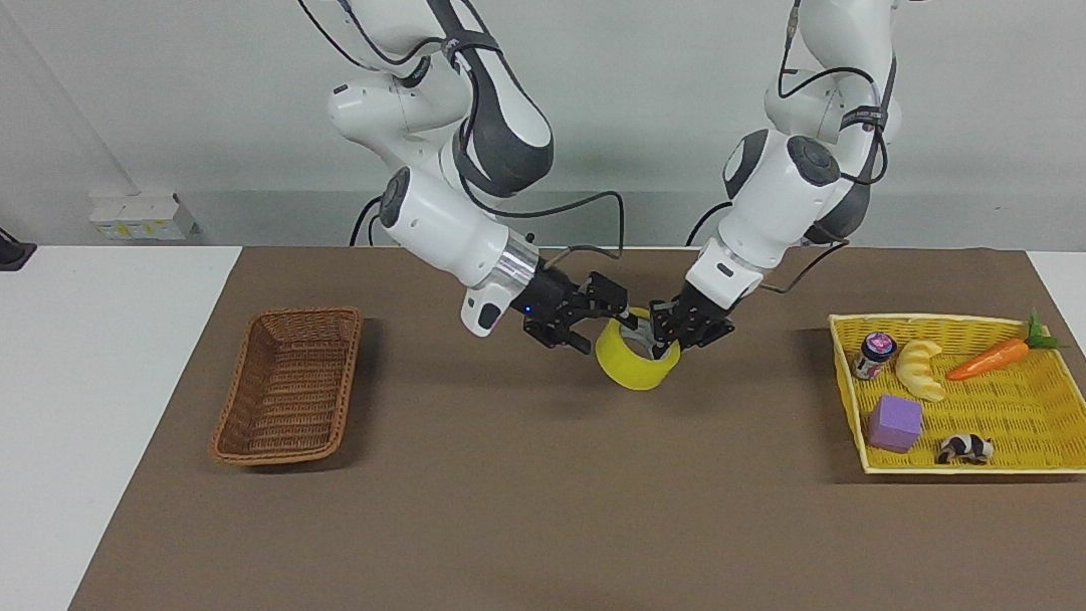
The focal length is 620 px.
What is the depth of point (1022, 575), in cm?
87.0
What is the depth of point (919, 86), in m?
1.654
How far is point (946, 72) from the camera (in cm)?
161.9
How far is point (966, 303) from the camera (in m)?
1.172
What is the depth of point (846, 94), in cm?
78.5
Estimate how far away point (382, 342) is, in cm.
110.2
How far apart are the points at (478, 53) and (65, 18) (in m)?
1.459
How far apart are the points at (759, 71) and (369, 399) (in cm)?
129.1
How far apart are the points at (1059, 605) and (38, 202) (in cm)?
269.0
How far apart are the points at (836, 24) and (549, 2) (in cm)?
94.7
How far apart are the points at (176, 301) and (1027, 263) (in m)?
1.651
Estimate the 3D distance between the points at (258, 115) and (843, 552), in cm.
177.9
